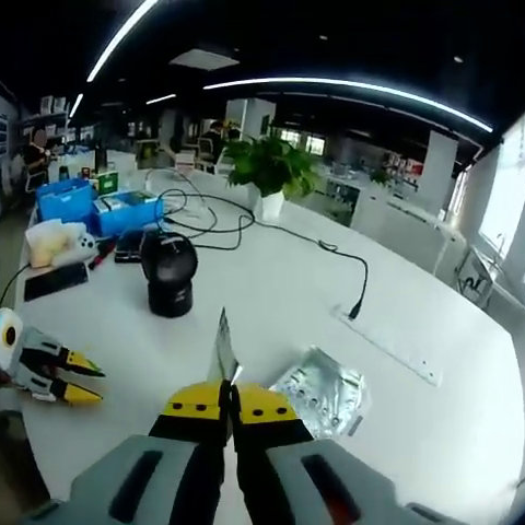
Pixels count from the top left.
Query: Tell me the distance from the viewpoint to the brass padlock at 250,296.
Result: Not in view.
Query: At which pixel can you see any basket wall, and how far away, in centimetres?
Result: Not visible.
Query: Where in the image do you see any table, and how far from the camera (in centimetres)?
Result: 291,284, 51.7 centimetres
